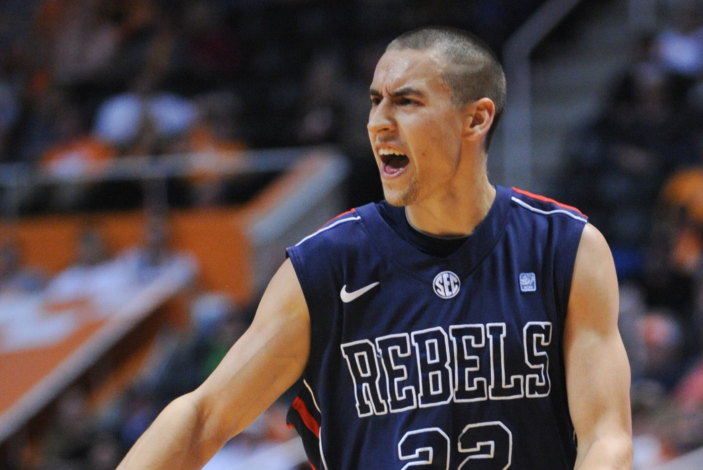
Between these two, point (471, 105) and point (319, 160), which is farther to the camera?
point (319, 160)

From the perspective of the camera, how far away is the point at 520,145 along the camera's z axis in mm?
18062

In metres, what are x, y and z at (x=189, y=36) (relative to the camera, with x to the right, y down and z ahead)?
(-1.82, -2.23, 21.73)

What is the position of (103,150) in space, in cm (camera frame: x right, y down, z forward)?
(-263, -90, 2048)

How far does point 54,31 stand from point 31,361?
684 cm

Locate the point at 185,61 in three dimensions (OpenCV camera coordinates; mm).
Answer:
(-1824, -1906, 21297)

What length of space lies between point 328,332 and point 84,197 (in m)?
14.4

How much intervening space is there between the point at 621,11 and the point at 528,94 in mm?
1495

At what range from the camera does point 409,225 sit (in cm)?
570

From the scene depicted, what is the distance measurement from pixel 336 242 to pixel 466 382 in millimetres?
610

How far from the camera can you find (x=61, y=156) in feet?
69.2

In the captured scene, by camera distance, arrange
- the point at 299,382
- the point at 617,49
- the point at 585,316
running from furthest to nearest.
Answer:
the point at 617,49
the point at 299,382
the point at 585,316

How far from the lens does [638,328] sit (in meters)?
13.6

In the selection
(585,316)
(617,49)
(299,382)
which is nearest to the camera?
(585,316)

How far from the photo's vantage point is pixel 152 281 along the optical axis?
18.1 metres

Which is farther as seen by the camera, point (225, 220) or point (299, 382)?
point (225, 220)

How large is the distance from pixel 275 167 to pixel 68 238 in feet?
7.61

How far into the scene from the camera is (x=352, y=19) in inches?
818

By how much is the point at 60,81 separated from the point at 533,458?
1799 cm

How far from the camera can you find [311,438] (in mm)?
5719

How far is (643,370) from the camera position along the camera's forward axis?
13.3 meters

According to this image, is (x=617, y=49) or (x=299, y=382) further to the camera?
(x=617, y=49)

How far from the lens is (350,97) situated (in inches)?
741
